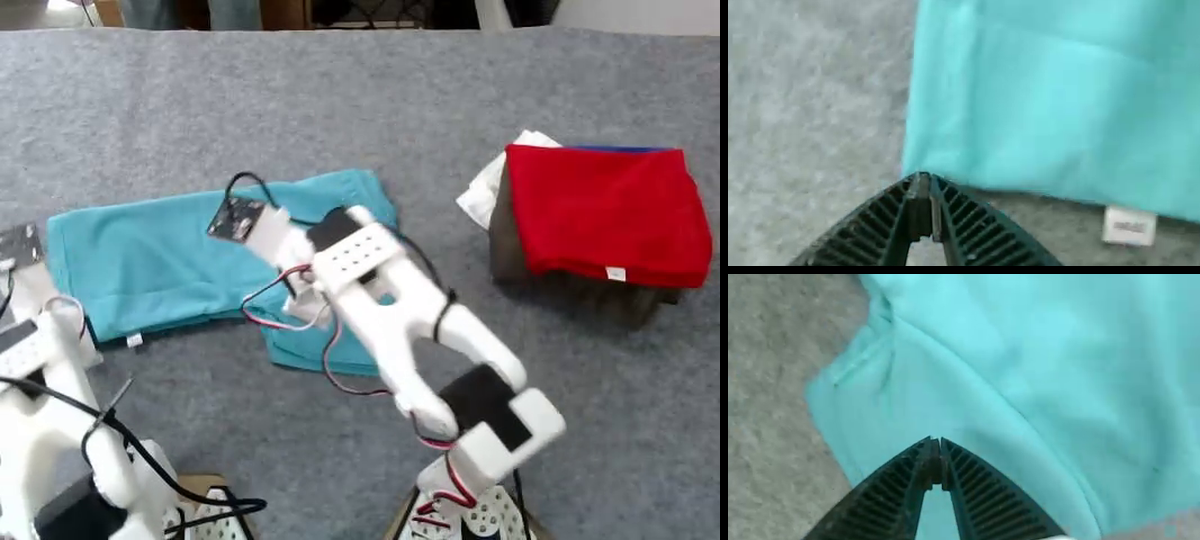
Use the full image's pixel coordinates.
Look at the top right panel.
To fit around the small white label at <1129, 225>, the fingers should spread 1.5 centimetres.
